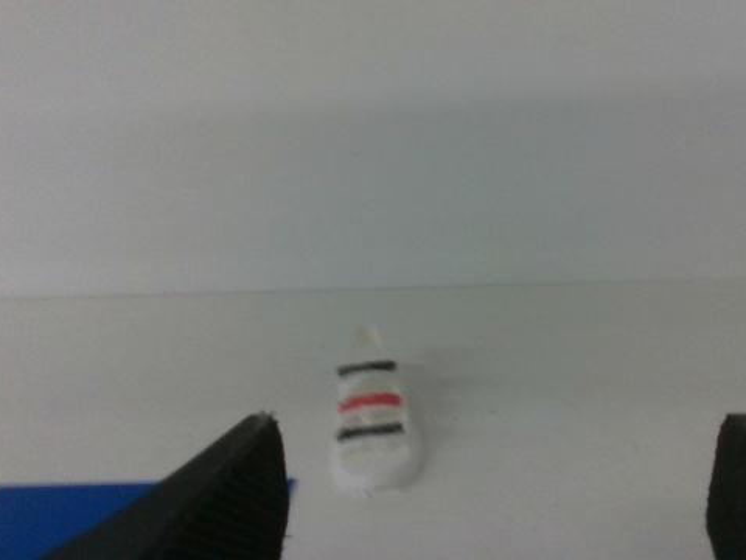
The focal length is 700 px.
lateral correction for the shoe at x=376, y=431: left
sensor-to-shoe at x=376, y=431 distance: 45.2cm
